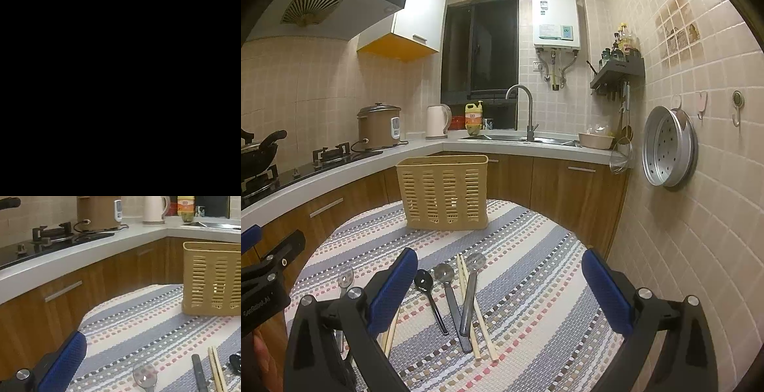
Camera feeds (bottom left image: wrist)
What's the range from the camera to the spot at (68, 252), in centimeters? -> 56.3
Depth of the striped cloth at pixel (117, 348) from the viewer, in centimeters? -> 35.0
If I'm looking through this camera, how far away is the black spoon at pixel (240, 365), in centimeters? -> 24.9
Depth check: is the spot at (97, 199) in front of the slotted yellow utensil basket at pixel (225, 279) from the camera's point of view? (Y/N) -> N
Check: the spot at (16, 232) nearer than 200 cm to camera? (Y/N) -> Y
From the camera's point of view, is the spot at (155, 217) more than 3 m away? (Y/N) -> N
